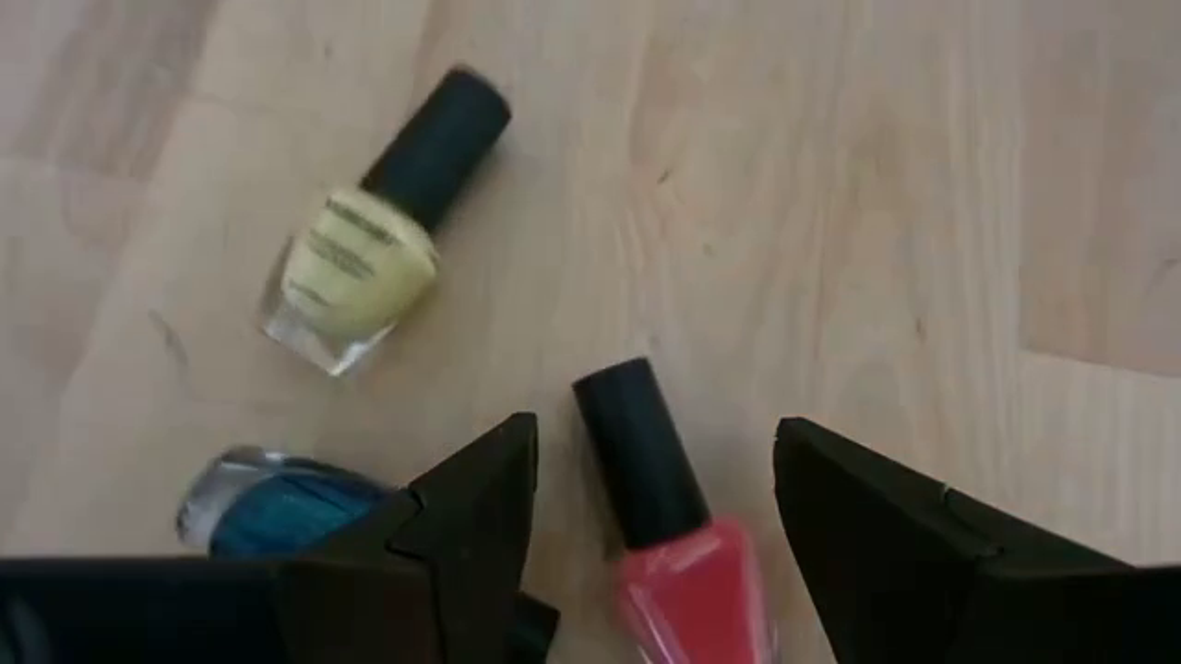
If this photo were flipped left-to-right, would the yellow bottle near x=355, y=275 appear to the right or left of the dark cap near x=654, y=491?
(1) left
(2) right
2

After turning this image a quarter turn counterclockwise, is the yellow bottle near x=355, y=275 below or above the dark cap near x=654, y=491?
(1) below
(2) above
1

